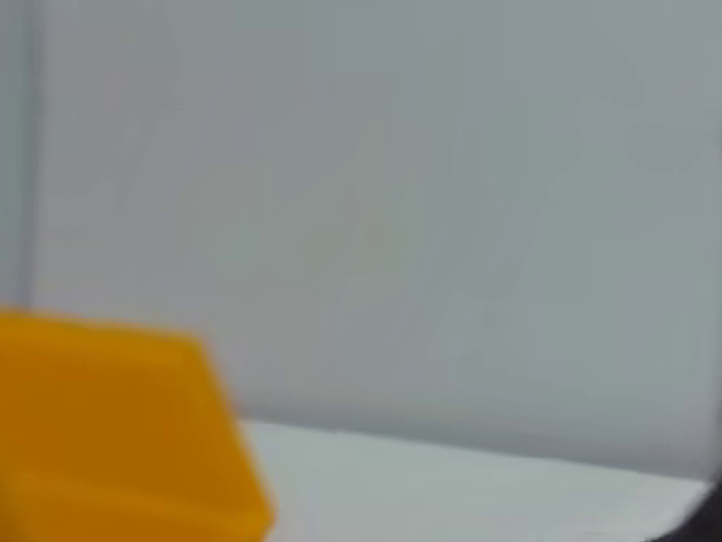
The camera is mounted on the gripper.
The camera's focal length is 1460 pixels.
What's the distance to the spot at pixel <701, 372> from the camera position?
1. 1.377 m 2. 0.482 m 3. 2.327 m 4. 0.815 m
4.

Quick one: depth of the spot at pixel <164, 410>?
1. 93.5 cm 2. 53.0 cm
2.

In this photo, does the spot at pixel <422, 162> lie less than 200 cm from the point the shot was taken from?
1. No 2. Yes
2.

